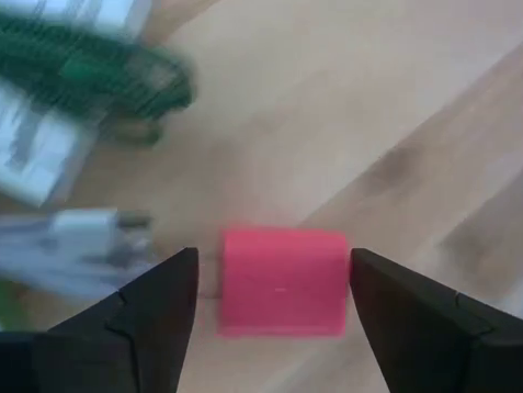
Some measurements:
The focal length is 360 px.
Input: What depth does the camera see the small pink-red charger block at in cm? Leave out the unit.
Output: 10.6
